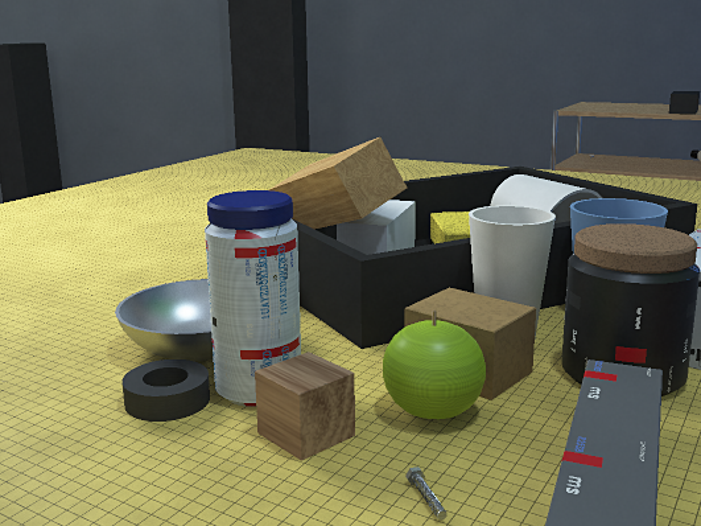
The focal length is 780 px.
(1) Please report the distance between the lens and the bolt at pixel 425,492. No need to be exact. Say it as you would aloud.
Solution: Forty-three centimetres.
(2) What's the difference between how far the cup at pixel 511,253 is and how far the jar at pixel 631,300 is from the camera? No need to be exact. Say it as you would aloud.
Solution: Eight centimetres.
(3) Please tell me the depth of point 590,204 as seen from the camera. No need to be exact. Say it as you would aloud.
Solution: Seventy-one centimetres.
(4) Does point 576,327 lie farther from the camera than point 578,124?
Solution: No.
